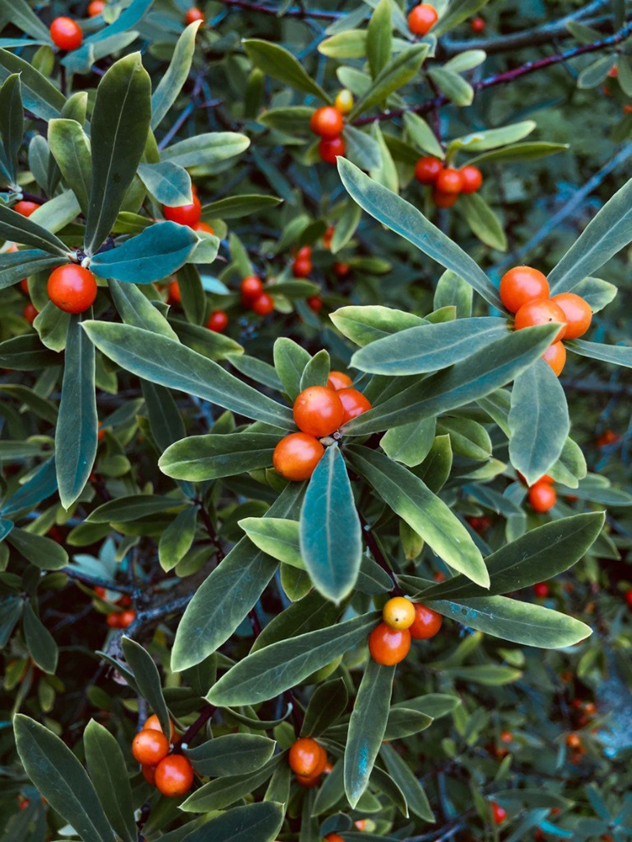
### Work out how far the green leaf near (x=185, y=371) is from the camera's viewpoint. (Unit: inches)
6.3

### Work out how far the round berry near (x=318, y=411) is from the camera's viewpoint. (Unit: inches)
6.5

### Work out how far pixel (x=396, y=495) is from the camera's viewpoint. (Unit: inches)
6.4

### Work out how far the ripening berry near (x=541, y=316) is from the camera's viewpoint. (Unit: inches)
6.2

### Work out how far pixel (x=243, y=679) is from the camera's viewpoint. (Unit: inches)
6.4

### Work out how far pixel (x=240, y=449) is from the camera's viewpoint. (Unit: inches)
6.8

